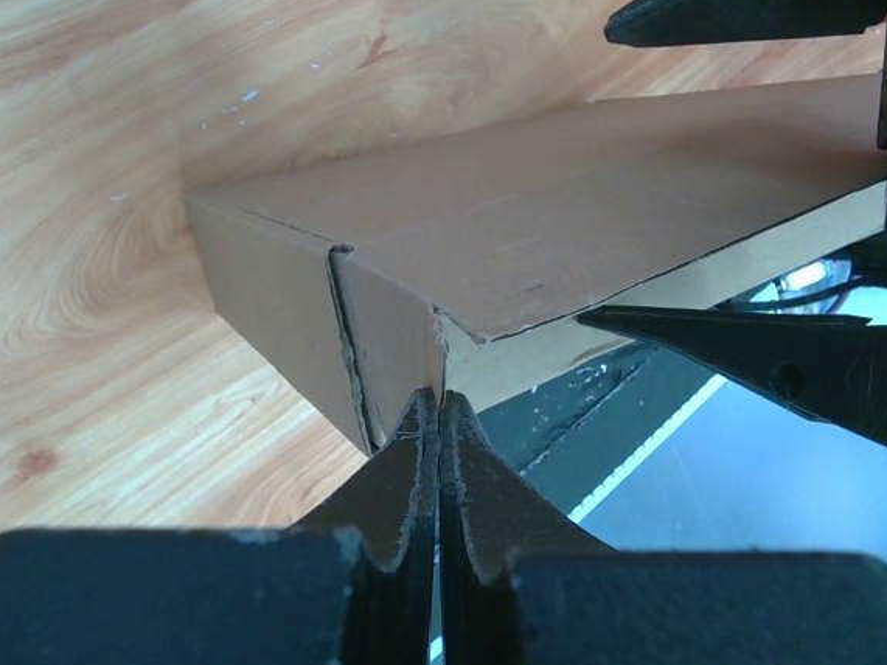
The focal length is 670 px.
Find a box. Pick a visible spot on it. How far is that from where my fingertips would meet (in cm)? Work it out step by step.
Where the fingertips would meet: at (438, 400), depth ≈ 14.9 cm
Box: at (407, 261), depth ≈ 15.5 cm
Ahead = object depth - fingertip depth = 15.5 - 14.9 = 0.6 cm
Right of the fingertips ≈ -0.7 cm
Down from the fingertips ≈ -3.1 cm
Distance = sqrt(ahead^2 + right^2 + down^2) = sqrt(0.6^2 + (-0.7)^2 + (-3.1)^2) = 3.2 cm
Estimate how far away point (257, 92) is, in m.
0.329
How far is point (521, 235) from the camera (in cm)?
16.6
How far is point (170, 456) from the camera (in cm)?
33.2
